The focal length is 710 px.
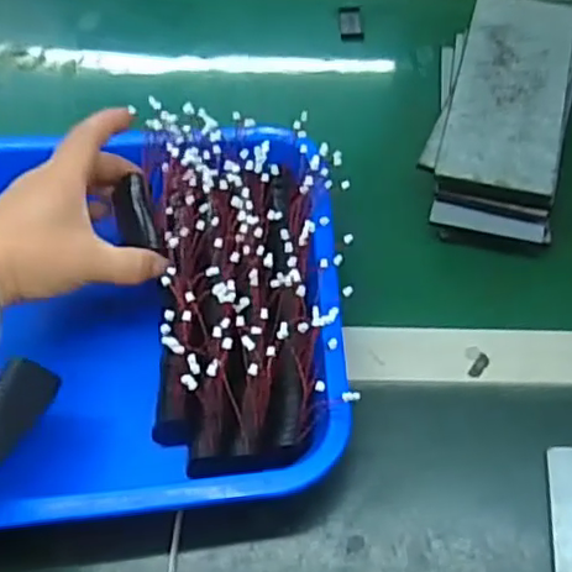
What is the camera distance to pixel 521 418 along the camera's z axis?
1.370 ft

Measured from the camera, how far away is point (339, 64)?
0.618 m

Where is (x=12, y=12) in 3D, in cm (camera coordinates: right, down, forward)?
(-22.0, -22.4, 66.8)

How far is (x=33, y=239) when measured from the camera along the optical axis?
1.334 feet

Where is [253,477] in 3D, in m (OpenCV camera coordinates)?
(-0.015, 0.101, 0.369)

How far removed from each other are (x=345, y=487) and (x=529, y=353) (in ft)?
0.480

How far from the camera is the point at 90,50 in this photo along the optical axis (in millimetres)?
637

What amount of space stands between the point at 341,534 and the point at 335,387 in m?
0.085

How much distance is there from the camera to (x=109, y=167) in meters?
0.484

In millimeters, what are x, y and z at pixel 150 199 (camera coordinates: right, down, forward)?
(-83, -53, 484)

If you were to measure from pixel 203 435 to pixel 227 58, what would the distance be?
348 mm

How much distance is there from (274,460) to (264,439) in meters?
0.013

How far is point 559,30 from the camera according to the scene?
54.4cm

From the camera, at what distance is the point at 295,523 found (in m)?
0.401

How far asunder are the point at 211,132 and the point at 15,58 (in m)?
0.252

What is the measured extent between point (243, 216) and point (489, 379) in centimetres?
18.3

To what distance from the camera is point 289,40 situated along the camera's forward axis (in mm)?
638

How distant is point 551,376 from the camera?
42.9 centimetres
